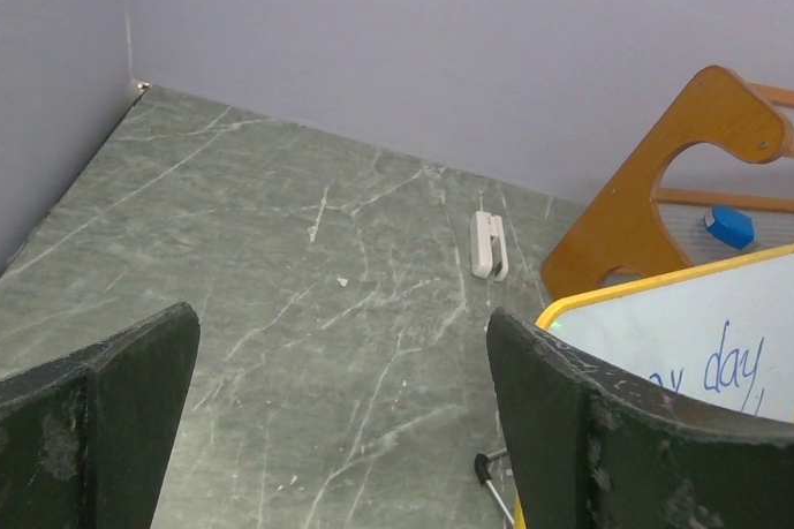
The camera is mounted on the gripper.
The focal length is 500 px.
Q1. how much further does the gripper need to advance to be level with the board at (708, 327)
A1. ~10.6 centimeters

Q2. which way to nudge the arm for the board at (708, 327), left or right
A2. right

